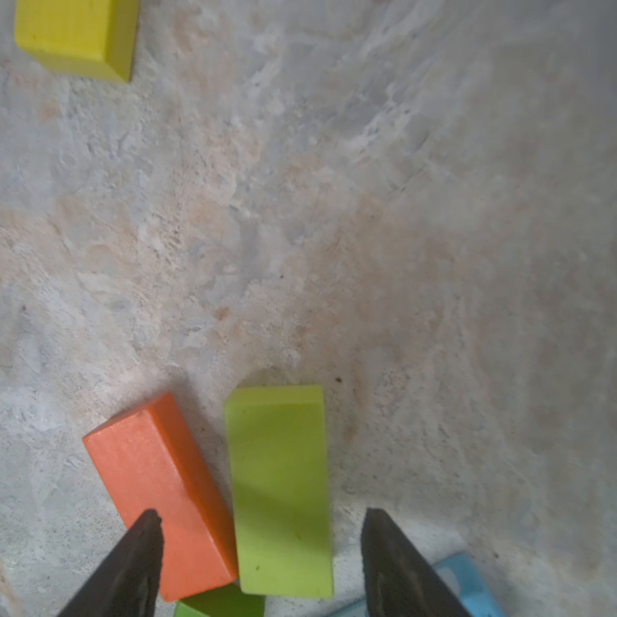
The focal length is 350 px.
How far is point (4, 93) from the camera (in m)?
0.118
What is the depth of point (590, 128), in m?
0.094
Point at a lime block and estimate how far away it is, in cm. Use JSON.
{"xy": [277, 492], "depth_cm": 10.7}
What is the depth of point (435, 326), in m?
0.107
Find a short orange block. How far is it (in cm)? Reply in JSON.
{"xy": [162, 497], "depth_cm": 11.4}
